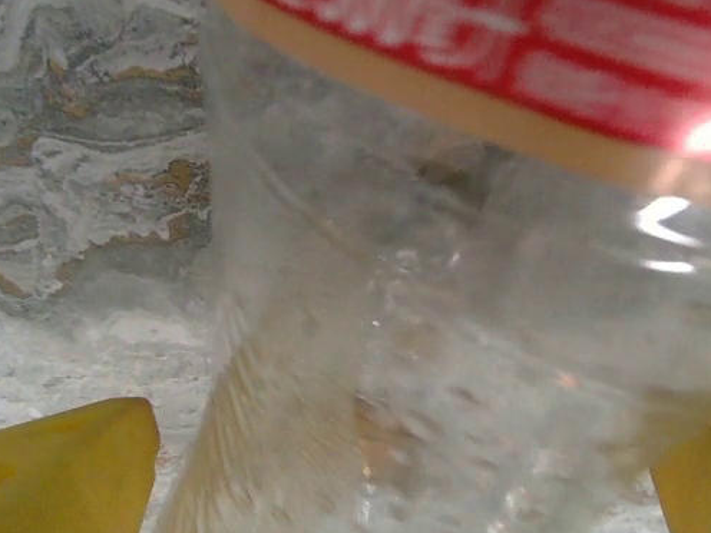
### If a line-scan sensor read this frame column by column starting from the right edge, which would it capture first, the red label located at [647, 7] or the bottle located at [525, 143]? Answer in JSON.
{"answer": "the red label"}

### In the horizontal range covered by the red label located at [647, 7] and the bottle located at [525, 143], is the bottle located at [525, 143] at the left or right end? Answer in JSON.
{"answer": "left"}

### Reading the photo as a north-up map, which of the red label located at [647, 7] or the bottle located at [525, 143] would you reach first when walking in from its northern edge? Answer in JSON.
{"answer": "the red label"}

